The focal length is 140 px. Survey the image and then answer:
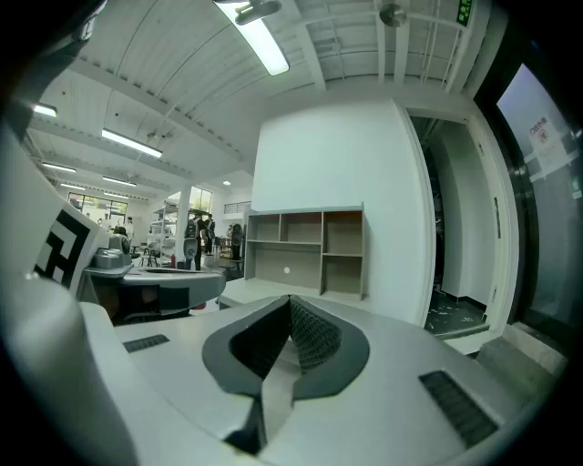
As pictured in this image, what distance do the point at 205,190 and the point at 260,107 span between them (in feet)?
12.020

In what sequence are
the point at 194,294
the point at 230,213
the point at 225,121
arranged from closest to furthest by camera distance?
the point at 194,294 < the point at 225,121 < the point at 230,213

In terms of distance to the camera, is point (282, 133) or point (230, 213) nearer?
point (282, 133)

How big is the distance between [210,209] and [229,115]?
343.1 centimetres

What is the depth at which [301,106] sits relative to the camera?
112.7 cm

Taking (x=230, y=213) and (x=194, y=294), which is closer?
(x=194, y=294)

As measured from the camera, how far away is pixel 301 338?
0.085 metres

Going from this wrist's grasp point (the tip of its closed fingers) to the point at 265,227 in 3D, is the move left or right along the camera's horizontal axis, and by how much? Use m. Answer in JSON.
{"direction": "left", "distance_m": 0.216}

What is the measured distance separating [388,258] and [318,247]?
18.97 inches

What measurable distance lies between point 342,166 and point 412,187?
51.7 centimetres

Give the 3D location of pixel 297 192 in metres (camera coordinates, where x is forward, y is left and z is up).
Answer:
(1.067, -0.046, 0.299)

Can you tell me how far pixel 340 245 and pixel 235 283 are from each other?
81.3 centimetres

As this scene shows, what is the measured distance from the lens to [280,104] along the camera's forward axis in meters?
1.242

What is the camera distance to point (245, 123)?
177.3cm

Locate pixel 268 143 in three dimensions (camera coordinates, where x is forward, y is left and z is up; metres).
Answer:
(1.238, 0.234, 0.872)

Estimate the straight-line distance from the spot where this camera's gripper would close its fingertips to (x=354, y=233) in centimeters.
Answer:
88.2

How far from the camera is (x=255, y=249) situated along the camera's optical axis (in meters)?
1.162

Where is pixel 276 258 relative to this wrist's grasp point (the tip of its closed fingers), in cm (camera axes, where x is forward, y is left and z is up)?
(98.2, 11.5, -17.8)

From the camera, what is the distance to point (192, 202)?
12.749 ft

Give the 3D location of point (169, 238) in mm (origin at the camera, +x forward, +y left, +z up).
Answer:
(3605, 3939, -253)

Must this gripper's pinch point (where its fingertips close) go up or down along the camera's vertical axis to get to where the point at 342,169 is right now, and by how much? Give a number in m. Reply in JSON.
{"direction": "up", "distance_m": 0.502}

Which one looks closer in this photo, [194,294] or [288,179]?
[194,294]

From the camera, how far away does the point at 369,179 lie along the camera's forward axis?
33.92 inches

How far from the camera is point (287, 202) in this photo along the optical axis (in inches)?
43.16

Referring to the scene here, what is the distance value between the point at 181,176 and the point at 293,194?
3.911m

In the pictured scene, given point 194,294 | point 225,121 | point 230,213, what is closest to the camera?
point 194,294

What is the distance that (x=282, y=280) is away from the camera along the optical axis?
1050mm
